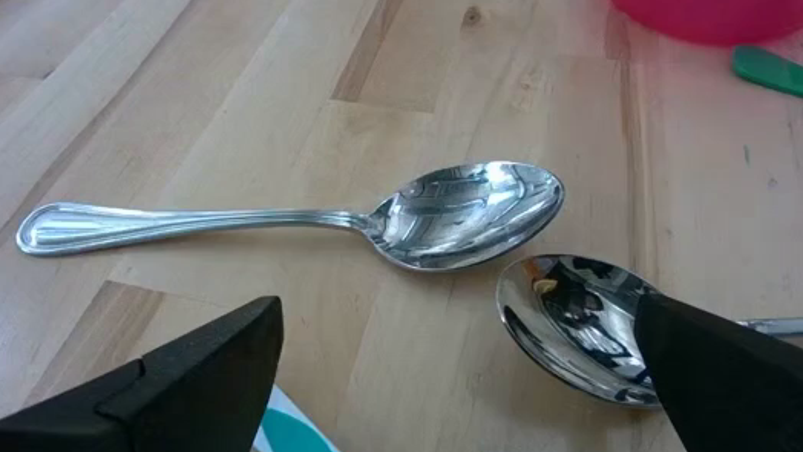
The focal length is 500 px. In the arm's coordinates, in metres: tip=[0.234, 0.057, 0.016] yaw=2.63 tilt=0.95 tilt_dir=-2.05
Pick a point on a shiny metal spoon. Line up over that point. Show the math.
Shiny metal spoon: pixel (466, 213)
Where the gripper would land: (456, 371)
Error right in the picture: about 0.005 m
Error up in the picture: about 0.043 m
Picture right, in the arm's axes = (cos(yaw), sin(yaw)) = (cos(2.63), sin(2.63)) = (-0.872, 0.490)
Picture up, in the arm's axes = (-sin(yaw), cos(yaw)) = (-0.490, -0.872)
Move = error right * picture right + error up * picture up = 0.005 * (-0.872, 0.490) + 0.043 * (-0.490, -0.872) = (-0.025, -0.035) m
New position = tip + move = (0.234, 0.057) + (-0.025, -0.035) = (0.209, 0.022) m
Length of the move = sqrt((-0.025)^2 + (-0.035)^2) = 0.043 m
Lined up already (within 0.02 m)? 0.043 >= 0.02, so no
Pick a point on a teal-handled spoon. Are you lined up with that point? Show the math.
Teal-handled spoon: pixel (766, 69)
Where the gripper would land: (456, 371)
Error right in the picture: about 0.135 m
Error up in the picture: about 0.124 m
Picture right, in the arm's axes = (cos(yaw), sin(yaw)) = (cos(2.63), sin(2.63)) = (-0.872, 0.490)
Picture up, in the arm's axes = (-sin(yaw), cos(yaw)) = (-0.490, -0.872)
Move = error right * picture right + error up * picture up = 0.135 * (-0.872, 0.490) + 0.124 * (-0.490, -0.872) = (-0.178, -0.042) m
New position = tip + move = (0.234, 0.057) + (-0.178, -0.042) = (0.056, 0.015) m
Length of the move = sqrt((-0.178)^2 + (-0.042)^2) = 0.183 m
Lined up (within 0.02 m)? 0.183 >= 0.02, so no
